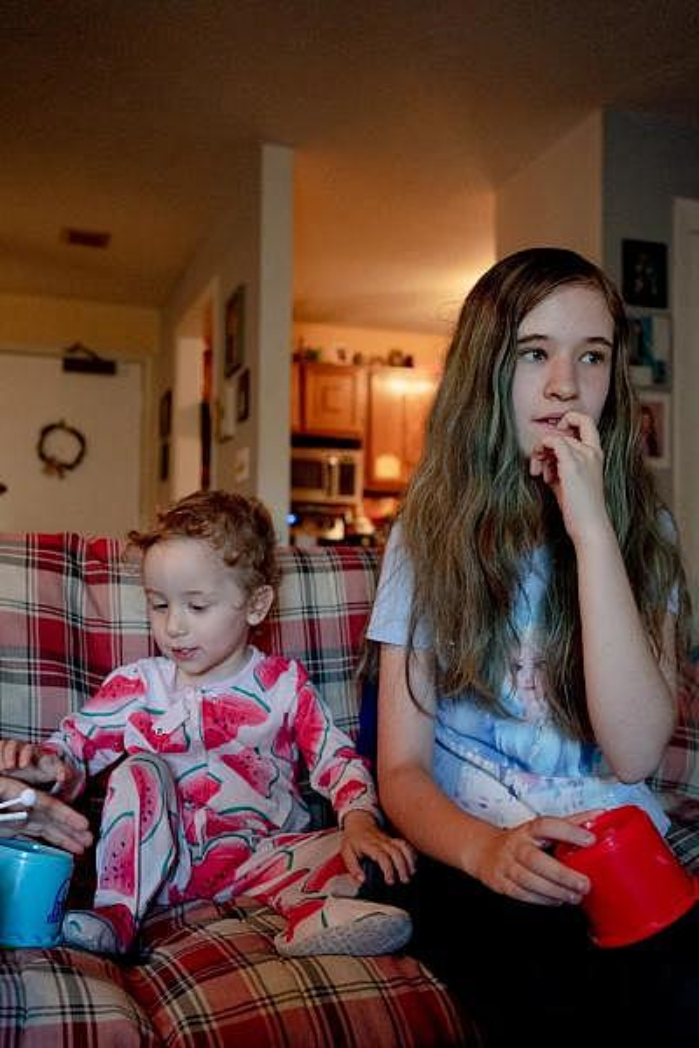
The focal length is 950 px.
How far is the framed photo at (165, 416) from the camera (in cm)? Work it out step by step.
Endpoints: (166, 389), (164, 438)
Physical span ≈ 31.1 cm
Span in pixels = √((166 - 164)² + (438 - 389)²) = 49 px
Distance = focal length × physical span / span in pixels = 950 × 31.1 / 49 = 603.0 cm
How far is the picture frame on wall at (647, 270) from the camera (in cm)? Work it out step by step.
Endpoints: (644, 240), (644, 309)
Physical span ≈ 26.1 cm
Span in pixels = 309 - 240 = 69 px
Distance = focal length × physical span / span in pixels = 950 × 26.1 / 69 = 359.3 cm
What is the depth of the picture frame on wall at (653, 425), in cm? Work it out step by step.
Endpoints: (655, 391), (654, 468)
Physical span ≈ 28.9 cm
Span in pixels = √((655 - 654)² + (468 - 391)²) = 77 px
Distance = focal length × physical span / span in pixels = 950 × 28.9 / 77 = 356.6 cm
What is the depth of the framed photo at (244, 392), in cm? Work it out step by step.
Endpoints: (244, 369), (243, 423)
Physical span ≈ 23.6 cm
Span in pixels = √((244 - 243)² + (423 - 369)²) = 54 px
Distance = focal length × physical span / span in pixels = 950 × 23.6 / 54 = 415.2 cm
